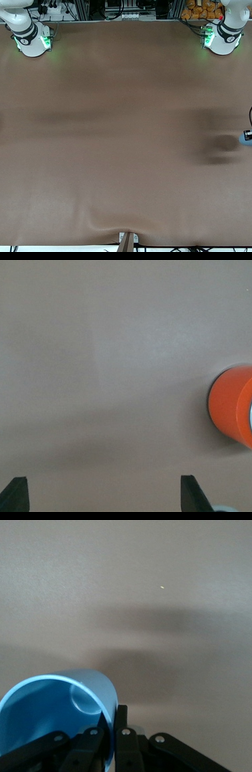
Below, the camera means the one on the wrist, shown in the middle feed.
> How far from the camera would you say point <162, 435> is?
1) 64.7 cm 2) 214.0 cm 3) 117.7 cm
1
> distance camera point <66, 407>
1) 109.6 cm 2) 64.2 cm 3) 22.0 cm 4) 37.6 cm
2
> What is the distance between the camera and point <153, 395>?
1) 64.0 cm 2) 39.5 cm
1
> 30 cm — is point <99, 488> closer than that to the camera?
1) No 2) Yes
1
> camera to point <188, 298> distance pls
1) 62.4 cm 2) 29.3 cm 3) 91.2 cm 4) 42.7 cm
1
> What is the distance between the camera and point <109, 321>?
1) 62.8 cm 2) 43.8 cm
1
